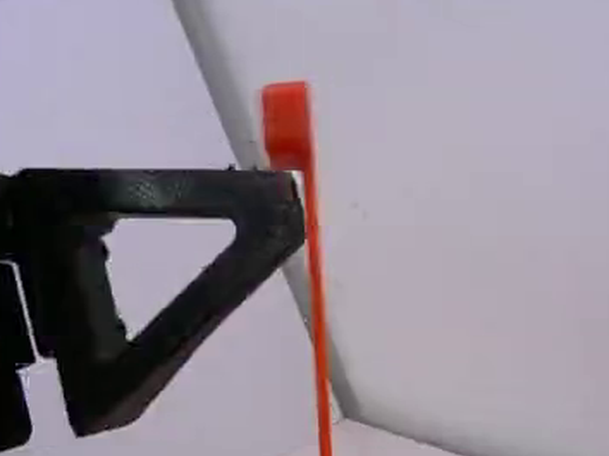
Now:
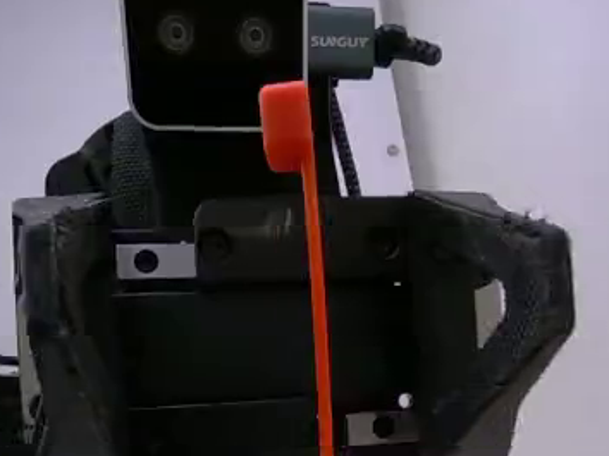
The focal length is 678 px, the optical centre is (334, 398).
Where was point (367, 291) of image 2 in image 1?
moved
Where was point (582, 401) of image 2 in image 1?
[371, 125]
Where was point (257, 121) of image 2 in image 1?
moved
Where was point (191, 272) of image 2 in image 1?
out of view
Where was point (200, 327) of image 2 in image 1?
out of view
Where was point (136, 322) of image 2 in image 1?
out of view
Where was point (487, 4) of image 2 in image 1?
out of view
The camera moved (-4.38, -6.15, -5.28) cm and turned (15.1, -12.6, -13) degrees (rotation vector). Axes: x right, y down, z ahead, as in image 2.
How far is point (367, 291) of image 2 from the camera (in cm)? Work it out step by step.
Same point in image 1: it moved, so can't triangulate
Depth by eye ≈ 17.2 cm
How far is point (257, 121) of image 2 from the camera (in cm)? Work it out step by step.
Same point in image 1: it moved, so can't triangulate
Depth by eye ≈ 16.9 cm
